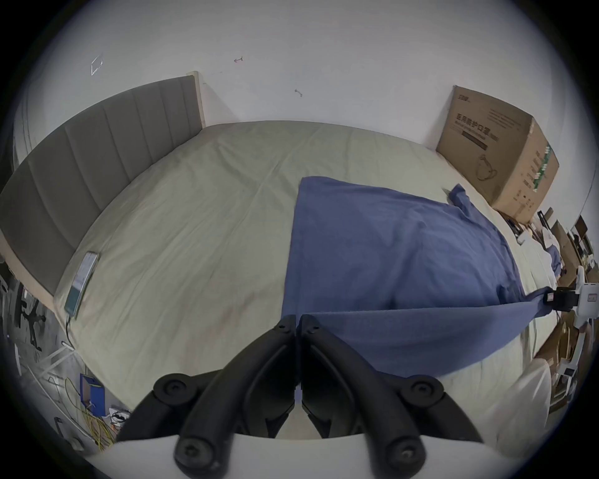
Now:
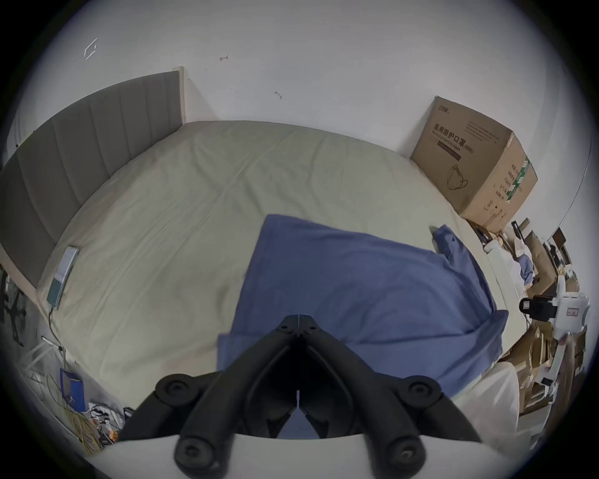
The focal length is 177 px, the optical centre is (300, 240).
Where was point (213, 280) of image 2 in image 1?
[259, 283]
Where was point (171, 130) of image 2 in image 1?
[192, 134]
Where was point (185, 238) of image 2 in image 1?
[221, 237]
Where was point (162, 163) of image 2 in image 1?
[187, 164]
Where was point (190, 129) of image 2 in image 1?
[211, 132]
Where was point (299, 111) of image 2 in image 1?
[321, 108]
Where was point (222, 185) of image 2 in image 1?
[256, 182]
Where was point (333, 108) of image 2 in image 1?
[355, 103]
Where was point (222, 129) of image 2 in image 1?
[245, 129]
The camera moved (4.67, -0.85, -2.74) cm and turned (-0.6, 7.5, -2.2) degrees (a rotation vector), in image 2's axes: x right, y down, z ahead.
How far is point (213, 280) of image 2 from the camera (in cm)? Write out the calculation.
Same point in image 1: (259, 283)
Lens distortion: too large to triangulate
Depth ≈ 24.7 cm
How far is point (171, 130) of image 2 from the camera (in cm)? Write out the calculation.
Same point in image 1: (192, 134)
Lens distortion: too large to triangulate
Depth ≈ 69.3 cm
